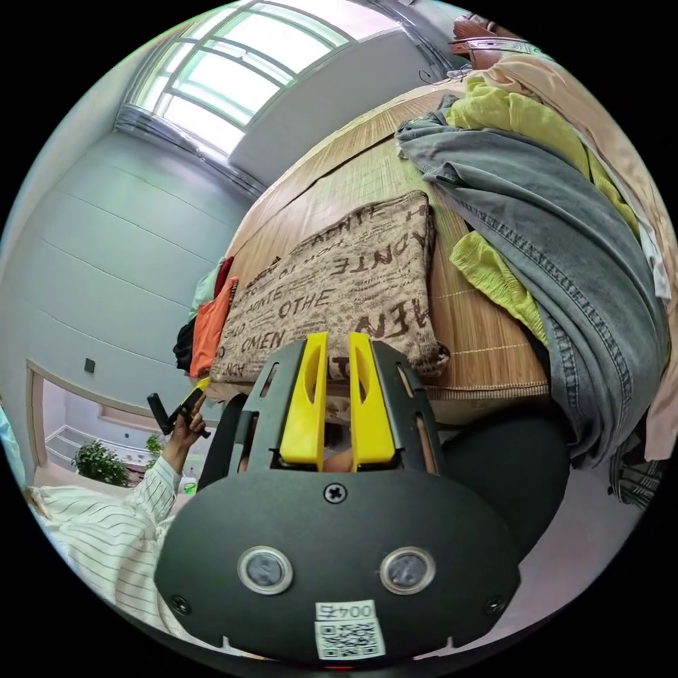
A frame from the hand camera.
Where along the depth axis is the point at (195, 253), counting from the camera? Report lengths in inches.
55.6 in.
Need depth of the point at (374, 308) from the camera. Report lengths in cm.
20.3 cm.
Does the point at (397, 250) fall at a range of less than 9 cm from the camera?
Nope.
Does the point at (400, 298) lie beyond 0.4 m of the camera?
Nope.
